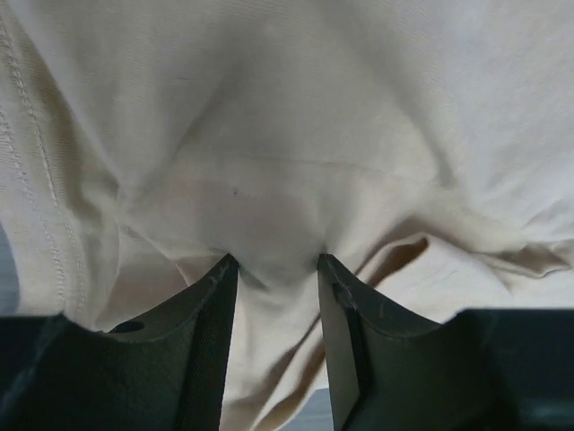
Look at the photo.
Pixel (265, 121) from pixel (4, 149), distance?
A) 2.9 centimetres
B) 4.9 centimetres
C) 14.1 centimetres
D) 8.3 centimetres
D
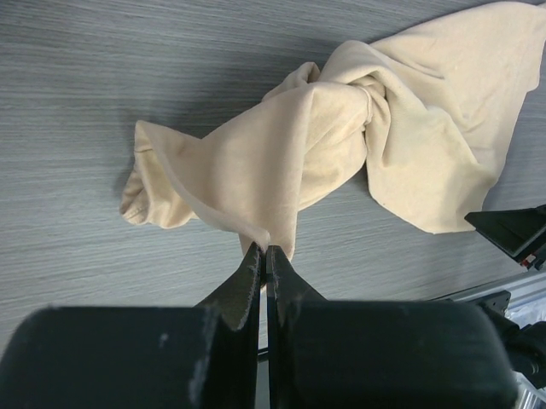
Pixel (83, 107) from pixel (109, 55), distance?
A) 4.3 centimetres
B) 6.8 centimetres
A
